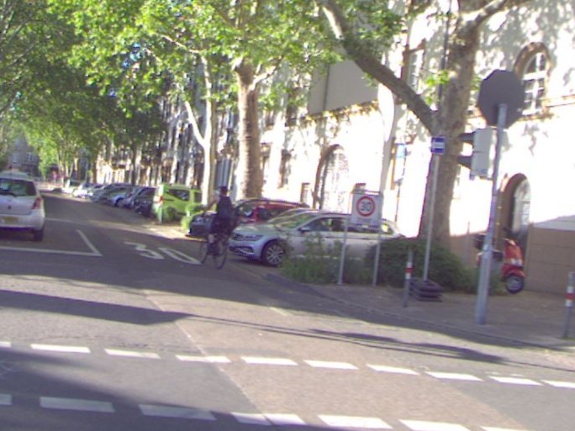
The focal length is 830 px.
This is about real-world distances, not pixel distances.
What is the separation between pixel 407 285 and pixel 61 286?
292 inches

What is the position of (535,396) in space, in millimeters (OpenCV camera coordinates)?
(2383, 1709, 8519)

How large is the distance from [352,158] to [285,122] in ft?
31.2

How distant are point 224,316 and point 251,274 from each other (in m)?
7.42

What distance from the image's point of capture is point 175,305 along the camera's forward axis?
11.5 metres

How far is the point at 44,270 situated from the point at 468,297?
8141 millimetres

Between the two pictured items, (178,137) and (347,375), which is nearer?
(347,375)

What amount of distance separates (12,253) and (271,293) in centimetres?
532

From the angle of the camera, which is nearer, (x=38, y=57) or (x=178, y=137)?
(x=38, y=57)

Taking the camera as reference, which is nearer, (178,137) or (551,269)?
(551,269)

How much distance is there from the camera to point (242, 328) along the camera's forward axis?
10.1 meters

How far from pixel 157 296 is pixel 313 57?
2243 centimetres

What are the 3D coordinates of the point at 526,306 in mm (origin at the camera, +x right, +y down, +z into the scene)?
(4391, 1639, 16254)

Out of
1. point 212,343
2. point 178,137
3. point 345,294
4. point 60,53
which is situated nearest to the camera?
point 212,343

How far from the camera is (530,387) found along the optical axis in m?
8.91

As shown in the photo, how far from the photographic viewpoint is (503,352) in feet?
37.3

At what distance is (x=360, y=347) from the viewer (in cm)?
1002

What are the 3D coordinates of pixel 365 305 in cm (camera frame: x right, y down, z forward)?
(132, 152, 1486)

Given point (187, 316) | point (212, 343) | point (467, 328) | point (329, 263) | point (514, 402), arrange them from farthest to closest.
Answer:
point (329, 263), point (467, 328), point (187, 316), point (212, 343), point (514, 402)

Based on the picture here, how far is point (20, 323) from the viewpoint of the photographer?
8.53 metres

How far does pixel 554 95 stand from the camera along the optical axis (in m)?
21.9

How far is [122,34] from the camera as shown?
40395 mm

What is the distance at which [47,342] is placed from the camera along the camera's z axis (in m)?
7.76
